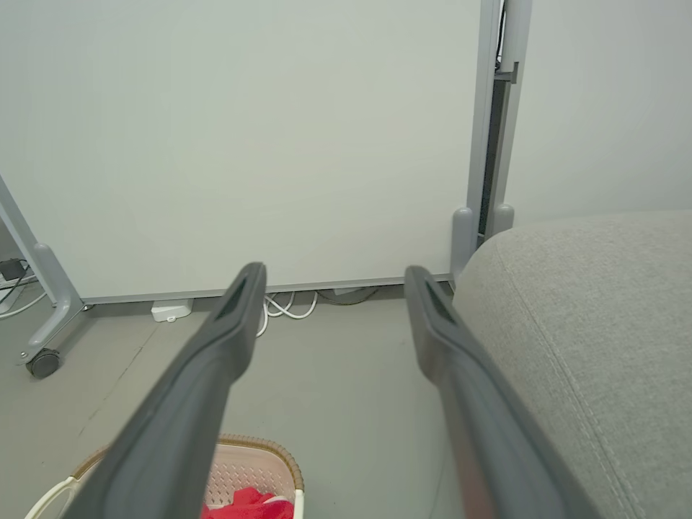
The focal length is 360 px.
Along the camera's viewing axis, the spot at (x=576, y=372) is 24.9 cm out.
Between the spot at (x=151, y=276) and the basket located at (x=257, y=442), the nearer to the camera turns out to be the basket located at (x=257, y=442).
The camera is separated from the spot at (x=264, y=365) by 72.2 cm.
The camera depth at the spot at (x=340, y=382) is 67.2 cm.
By my estimate, the spot at (x=166, y=38) is 55.4 cm from the camera.
The vector from the spot at (x=340, y=382) to the basket located at (x=257, y=442) has a length of 27.3 cm.
